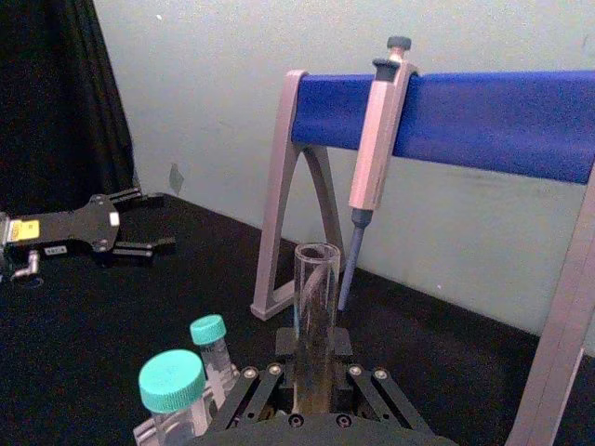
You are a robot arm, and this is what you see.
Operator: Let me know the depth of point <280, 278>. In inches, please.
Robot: around 20.5 in
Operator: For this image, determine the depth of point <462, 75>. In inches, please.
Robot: around 10.7 in
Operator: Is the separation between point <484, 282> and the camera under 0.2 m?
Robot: nope
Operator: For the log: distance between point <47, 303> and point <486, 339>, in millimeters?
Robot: around 538 mm
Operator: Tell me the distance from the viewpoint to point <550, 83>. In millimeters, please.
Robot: around 230 mm
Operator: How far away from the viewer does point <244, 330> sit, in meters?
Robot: around 0.418 m
